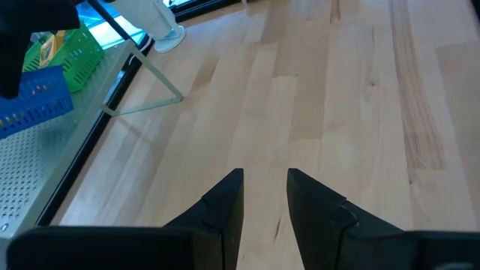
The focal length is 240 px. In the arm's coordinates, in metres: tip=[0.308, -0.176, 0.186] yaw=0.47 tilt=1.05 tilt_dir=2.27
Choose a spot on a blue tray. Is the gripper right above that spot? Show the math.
Blue tray: at (42, 102)
Going straight down, the gripper lands at: (324, 260)
Offset right in the picture ~ -0.290 m
Offset up in the picture ~ 0.172 m
Picture right, in the arm's axes = (cos(yaw), sin(yaw)) = (cos(0.47), sin(0.47)) = (0.892, 0.453)
Picture up, in the arm's axes = (-sin(yaw), cos(yaw)) = (-0.453, 0.892)
Move = offset right * picture right + offset up * picture up = -0.290 * (0.892, 0.453) + 0.172 * (-0.453, 0.892) = (-0.337, 0.022) m
New position = tip + move = (0.308, -0.176) + (-0.337, 0.022) = (-0.029, -0.154) m
Distance to move = sqrt((-0.337)**2 + 0.022**2) = 0.338 m
Lined up (within 0.02 m)? 0.338 >= 0.02, so no
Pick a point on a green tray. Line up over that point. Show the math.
Green tray: at (79, 55)
Going straight down, the gripper lands at: (324, 260)
Offset right in the picture ~ -0.288 m
Offset up in the picture ~ 0.278 m
Picture right, in the arm's axes = (cos(yaw), sin(yaw)) = (cos(0.47), sin(0.47)) = (0.892, 0.453)
Picture up, in the arm's axes = (-sin(yaw), cos(yaw)) = (-0.453, 0.892)
Move = offset right * picture right + offset up * picture up = -0.288 * (0.892, 0.453) + 0.278 * (-0.453, 0.892) = (-0.383, 0.118) m
New position = tip + move = (0.308, -0.176) + (-0.383, 0.118) = (-0.075, -0.058) m
Distance to move = sqrt((-0.383)**2 + 0.118**2) = 0.401 m
Lined up before the move (within 0.02 m)? 0.401 >= 0.02, so no
